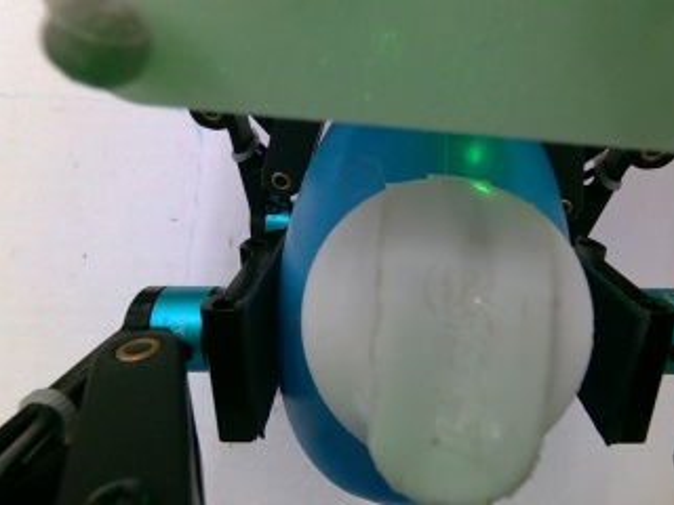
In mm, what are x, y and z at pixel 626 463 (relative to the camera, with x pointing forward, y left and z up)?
(242, -163, -119)

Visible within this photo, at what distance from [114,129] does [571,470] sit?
0.34m

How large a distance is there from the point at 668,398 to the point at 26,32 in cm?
46.2

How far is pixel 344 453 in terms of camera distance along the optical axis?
0.273ft

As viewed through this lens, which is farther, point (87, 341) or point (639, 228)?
point (87, 341)

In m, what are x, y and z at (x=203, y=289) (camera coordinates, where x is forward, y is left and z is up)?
(0.092, 0.026, -0.007)

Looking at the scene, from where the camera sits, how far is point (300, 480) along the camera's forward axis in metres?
0.27

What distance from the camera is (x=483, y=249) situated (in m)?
0.06

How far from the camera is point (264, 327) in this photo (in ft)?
0.28

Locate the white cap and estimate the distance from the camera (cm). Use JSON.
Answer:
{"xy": [447, 325], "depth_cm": 5.6}

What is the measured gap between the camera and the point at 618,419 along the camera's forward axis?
0.08 meters

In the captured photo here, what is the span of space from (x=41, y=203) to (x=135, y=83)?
0.995 ft

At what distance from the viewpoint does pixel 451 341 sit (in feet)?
0.18

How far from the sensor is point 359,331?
2.44 inches

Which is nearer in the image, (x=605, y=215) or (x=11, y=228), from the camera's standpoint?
(x=605, y=215)

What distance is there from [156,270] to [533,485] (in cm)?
25.4

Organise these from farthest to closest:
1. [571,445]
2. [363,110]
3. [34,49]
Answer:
[34,49]
[571,445]
[363,110]

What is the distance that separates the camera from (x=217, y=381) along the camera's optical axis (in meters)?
0.08
